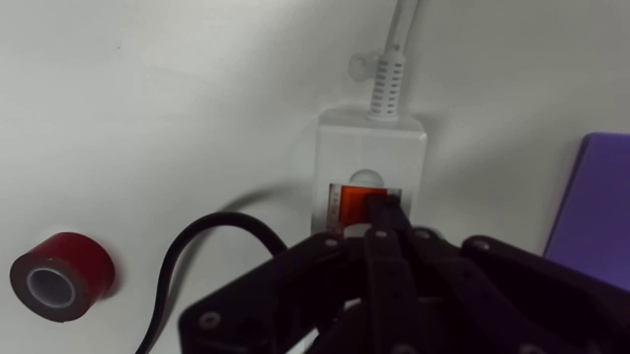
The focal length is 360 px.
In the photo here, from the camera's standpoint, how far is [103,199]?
0.722 ft

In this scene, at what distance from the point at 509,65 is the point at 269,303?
159 mm

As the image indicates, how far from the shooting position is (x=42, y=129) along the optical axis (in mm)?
207

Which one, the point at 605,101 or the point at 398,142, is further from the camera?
the point at 605,101

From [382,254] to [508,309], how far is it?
0.121 ft

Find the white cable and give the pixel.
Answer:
(389, 88)

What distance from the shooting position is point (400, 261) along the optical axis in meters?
0.10

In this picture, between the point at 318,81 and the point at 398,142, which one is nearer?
the point at 398,142

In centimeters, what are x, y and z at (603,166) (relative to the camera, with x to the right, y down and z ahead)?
(14.9, -0.6, 18.8)

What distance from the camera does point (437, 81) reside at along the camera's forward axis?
180 millimetres

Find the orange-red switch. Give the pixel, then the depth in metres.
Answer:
[352,206], 0.165 metres

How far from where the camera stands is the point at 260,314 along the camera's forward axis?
89mm

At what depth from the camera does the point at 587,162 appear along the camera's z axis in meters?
0.19

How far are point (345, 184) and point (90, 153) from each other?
0.503 ft

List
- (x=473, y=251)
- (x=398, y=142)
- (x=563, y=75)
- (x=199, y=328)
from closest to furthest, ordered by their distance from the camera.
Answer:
(x=199, y=328) < (x=473, y=251) < (x=398, y=142) < (x=563, y=75)

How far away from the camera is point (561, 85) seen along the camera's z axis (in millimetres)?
176

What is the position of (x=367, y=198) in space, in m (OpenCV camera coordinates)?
(0.023, 0.009, 0.162)

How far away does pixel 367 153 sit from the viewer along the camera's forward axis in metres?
0.15

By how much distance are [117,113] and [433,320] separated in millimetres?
192
